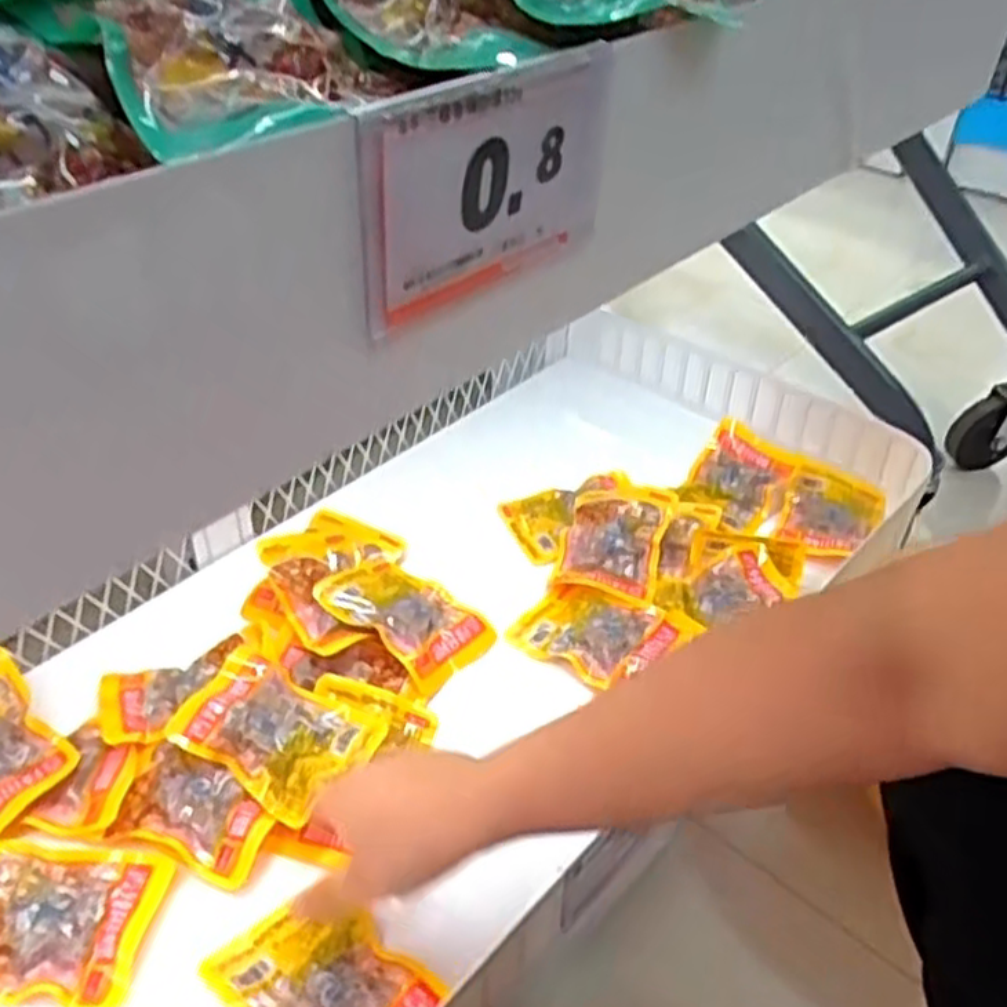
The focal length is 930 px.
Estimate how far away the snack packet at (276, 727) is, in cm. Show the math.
Opposite edges: (228, 657), (368, 760)
Real span: about 11.0 cm
Span in pixels = sqrt((368 - 228)^2 + (760 - 657)^2) = 174 px
Depth = focal length * real span / span in pixels = 930 * 11.0 / 174 = 58.8 cm
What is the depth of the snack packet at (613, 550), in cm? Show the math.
Opposite edges: (631, 485), (607, 592)
Real span: about 8.9 cm
Span in pixels = sqrt((631 - 607)^2 + (592 - 485)^2) = 110 px
Depth = focal length * real span / span in pixels = 930 * 8.9 / 110 = 75.2 cm
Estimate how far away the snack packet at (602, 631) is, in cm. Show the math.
Opposite edges: (505, 637), (701, 631)
Real span: about 14.4 cm
Span in pixels = sqrt((701 - 505)^2 + (637 - 631)^2) = 196 px
Depth = focal length * real span / span in pixels = 930 * 14.4 / 196 = 68.3 cm
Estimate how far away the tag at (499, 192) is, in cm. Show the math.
Opposite edges: (607, 46), (375, 337)
Real span: about 10.8 cm
Span in pixels = sqrt((607 - 375)^2 + (337 - 46)^2) = 372 px
Depth = focal length * real span / span in pixels = 930 * 10.8 / 372 = 27.0 cm
